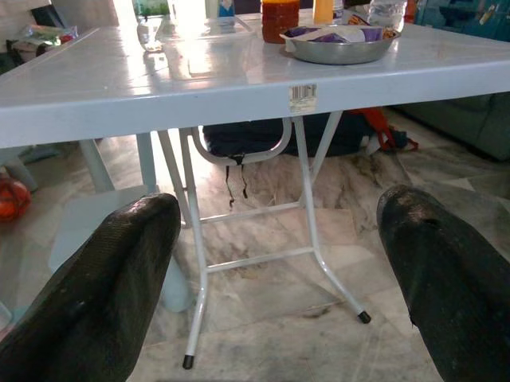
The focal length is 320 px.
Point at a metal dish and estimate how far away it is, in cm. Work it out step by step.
Position in the image: (333, 53)
Edges: (293, 54), (389, 46)
Size in the image = sqrt((389 - 293)**2 + (54 - 46)**2) = 96 px
Physical size ~ 12.5 cm
Distance = focal length * physical size / size in the image = 320 * 12.5 / 96 = 41.7 cm
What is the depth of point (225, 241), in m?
1.20
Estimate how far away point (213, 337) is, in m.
0.90
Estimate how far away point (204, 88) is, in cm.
35.1
